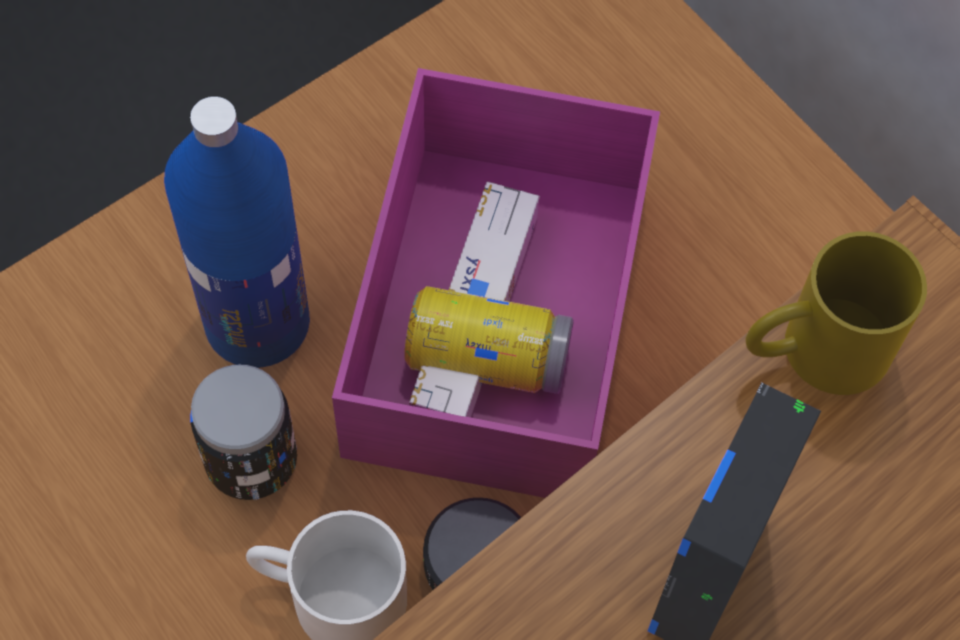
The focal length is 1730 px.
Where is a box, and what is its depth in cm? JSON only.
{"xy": [733, 515], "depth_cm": 89.2}
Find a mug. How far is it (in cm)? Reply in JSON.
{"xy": [859, 296], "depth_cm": 112.7}
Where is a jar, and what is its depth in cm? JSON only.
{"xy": [488, 339], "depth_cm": 136.3}
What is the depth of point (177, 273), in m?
1.46
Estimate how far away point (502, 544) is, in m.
1.06
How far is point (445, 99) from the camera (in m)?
1.44
